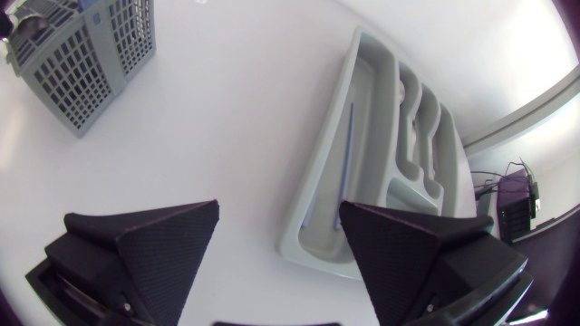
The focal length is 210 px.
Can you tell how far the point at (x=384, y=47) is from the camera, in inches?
It's roughly 11.6 inches from the lens.
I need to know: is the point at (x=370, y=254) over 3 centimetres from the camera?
yes
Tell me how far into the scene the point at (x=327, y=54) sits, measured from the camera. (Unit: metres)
The camera is 0.310 metres from the point at (x=327, y=54).
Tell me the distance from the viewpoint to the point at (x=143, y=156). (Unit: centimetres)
Close to 16.3 centimetres.
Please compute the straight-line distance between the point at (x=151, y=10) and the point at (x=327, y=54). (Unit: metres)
Somewhere around 0.269 metres.
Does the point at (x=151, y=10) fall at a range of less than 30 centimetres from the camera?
yes
